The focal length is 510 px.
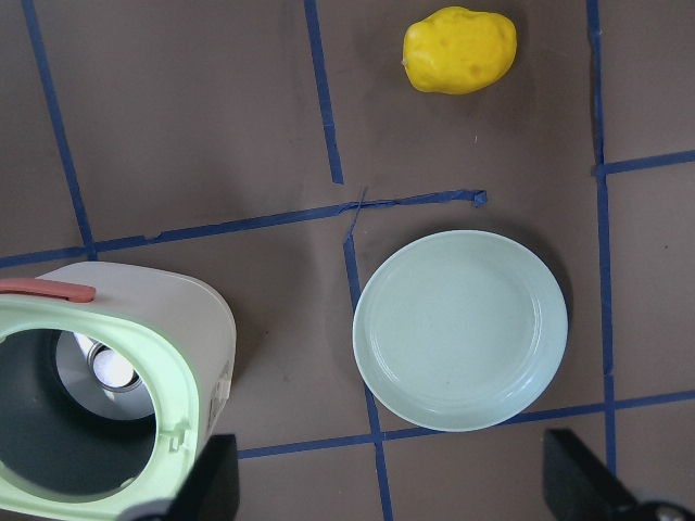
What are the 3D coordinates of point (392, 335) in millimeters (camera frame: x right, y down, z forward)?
(41, 72, 480)

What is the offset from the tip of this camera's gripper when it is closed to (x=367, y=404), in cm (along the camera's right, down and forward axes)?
(0.6, 8.7, 34.9)

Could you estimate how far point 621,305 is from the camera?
0.482m

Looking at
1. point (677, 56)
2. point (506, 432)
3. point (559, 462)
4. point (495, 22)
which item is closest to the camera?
point (559, 462)

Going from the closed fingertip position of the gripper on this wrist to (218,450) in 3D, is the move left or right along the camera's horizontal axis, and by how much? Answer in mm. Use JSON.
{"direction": "left", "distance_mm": 46}

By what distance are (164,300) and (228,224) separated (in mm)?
114

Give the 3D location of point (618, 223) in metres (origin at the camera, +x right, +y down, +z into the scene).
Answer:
(0.247, -0.035, 0.465)

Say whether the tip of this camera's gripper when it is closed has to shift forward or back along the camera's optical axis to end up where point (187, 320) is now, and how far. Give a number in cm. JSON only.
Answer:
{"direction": "forward", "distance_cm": 21.2}

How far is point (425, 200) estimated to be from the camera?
46.3 centimetres

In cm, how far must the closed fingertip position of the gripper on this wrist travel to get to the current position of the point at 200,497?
6.6

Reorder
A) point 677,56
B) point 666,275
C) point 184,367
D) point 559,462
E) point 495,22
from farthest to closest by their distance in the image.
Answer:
1. point 666,275
2. point 677,56
3. point 495,22
4. point 184,367
5. point 559,462

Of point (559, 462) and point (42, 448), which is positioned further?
point (42, 448)

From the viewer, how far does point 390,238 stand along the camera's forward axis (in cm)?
47.3

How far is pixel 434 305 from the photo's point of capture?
476mm

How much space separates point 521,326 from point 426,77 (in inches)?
9.59

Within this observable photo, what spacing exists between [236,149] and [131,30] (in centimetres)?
13.3

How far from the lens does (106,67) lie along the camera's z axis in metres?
0.444

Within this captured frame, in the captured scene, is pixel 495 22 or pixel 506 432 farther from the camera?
pixel 506 432

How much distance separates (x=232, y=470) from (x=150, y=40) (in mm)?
414

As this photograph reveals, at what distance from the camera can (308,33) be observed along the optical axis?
435 mm

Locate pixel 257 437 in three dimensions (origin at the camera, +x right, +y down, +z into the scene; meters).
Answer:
(-0.095, 0.183, 0.520)

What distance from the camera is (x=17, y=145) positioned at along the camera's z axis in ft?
1.511

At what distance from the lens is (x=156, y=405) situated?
12.90 inches

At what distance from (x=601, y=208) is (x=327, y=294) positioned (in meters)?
0.265

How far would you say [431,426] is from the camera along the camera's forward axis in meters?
0.486

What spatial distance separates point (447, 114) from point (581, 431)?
0.343 metres

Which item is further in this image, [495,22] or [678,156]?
[678,156]
